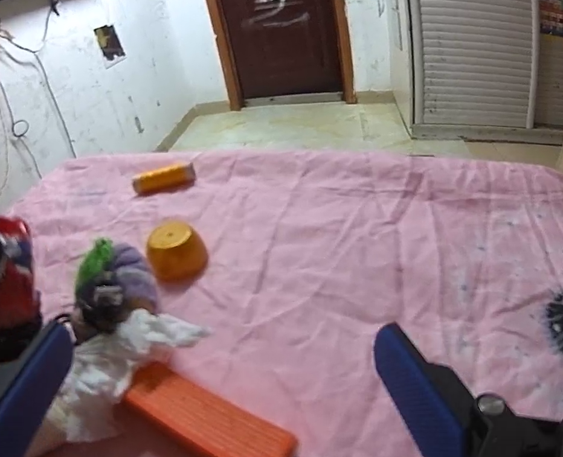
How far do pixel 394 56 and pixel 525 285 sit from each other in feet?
7.385

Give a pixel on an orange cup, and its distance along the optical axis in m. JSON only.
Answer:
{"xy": [175, 249], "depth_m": 0.225}

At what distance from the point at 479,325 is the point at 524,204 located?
0.121 m

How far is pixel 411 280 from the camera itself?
0.672 feet

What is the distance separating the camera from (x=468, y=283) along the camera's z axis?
19.6 cm

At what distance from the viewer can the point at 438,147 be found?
1.855m

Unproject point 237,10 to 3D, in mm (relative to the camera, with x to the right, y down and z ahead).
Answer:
(-252, -1484, 2212)

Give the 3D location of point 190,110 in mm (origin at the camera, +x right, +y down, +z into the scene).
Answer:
(-649, -869, 2577)

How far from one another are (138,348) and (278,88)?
2.636 metres

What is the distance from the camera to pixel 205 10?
2.176 meters

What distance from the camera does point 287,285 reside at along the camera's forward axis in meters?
0.215

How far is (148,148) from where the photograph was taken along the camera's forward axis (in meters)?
2.013

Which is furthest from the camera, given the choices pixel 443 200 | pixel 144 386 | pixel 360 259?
pixel 443 200

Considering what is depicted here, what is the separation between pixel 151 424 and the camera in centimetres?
14.0

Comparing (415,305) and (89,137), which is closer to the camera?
(415,305)

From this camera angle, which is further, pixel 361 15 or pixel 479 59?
pixel 361 15

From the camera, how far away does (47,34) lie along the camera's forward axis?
112.9 cm

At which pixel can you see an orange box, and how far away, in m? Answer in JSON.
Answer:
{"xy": [209, 426], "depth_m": 0.129}
